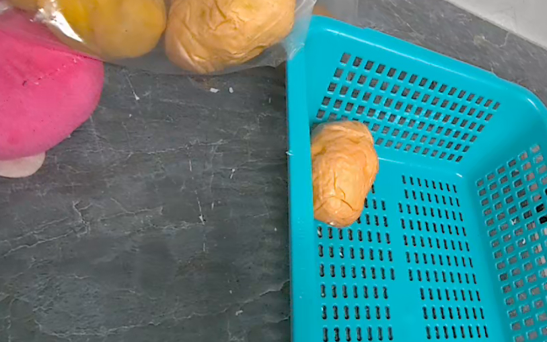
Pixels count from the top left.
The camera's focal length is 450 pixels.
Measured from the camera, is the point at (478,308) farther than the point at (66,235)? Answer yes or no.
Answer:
yes
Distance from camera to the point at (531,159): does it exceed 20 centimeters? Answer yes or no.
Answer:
yes
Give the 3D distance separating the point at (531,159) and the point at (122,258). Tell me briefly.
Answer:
Best guess: 34.4 centimeters.
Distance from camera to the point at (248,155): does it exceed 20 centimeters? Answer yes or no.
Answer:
yes
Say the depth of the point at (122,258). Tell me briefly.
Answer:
The point at (122,258) sits about 32.3 centimeters away.
